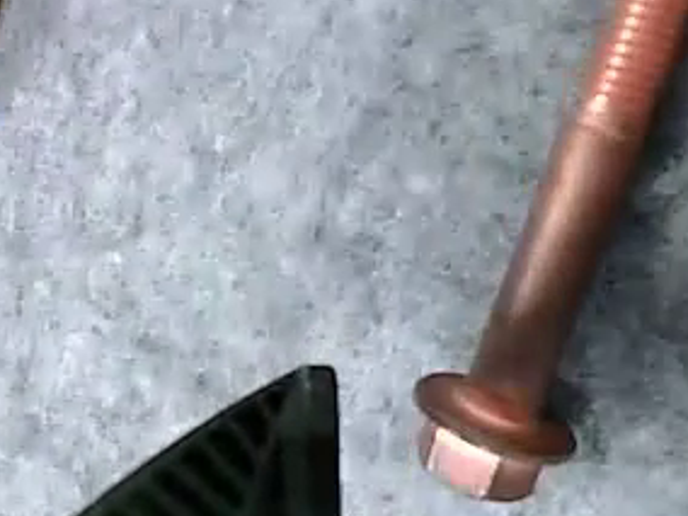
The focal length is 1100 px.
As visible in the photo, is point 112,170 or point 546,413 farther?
point 112,170

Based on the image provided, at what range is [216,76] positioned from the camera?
0.19 meters

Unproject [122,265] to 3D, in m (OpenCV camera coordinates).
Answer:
(-0.042, 0.001, 0.212)

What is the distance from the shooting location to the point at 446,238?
160 mm

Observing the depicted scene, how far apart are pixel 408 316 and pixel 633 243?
3.9 cm

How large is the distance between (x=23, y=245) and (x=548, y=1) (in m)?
0.13

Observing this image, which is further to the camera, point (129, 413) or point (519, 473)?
point (129, 413)

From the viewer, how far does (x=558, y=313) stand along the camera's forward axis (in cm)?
14.3

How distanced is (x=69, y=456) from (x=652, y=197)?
0.460 feet

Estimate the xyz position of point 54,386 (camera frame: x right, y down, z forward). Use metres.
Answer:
(-0.059, 0.026, 0.230)

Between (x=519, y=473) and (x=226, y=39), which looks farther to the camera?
(x=226, y=39)

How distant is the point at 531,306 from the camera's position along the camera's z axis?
0.14 meters

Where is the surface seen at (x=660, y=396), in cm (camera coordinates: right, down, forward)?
(4.0, 1.7, 13.7)

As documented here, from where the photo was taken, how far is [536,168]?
0.15m

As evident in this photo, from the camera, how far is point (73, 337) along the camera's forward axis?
0.23 metres

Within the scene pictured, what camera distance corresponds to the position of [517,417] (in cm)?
14.6

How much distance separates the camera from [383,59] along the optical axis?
16.4cm

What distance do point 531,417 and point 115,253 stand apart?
9.8 cm

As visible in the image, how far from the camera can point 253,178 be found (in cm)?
18.6

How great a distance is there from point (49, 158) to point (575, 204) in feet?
0.41

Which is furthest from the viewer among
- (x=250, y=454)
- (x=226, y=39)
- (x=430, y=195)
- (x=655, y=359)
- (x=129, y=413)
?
(x=129, y=413)

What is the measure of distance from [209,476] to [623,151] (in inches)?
2.52

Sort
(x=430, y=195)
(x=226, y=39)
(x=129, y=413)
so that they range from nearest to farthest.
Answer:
(x=430, y=195)
(x=226, y=39)
(x=129, y=413)
